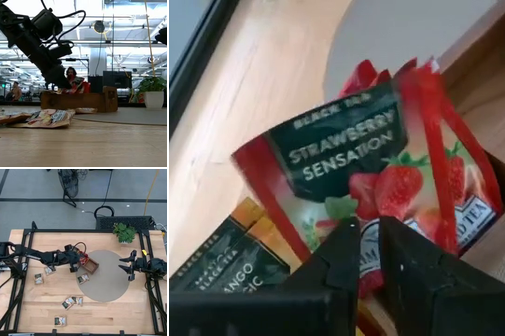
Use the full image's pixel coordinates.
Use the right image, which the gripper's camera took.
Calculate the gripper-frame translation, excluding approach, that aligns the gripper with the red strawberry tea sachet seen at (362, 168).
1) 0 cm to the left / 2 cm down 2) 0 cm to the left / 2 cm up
2
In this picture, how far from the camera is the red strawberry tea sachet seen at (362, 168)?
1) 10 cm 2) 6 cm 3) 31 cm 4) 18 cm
1
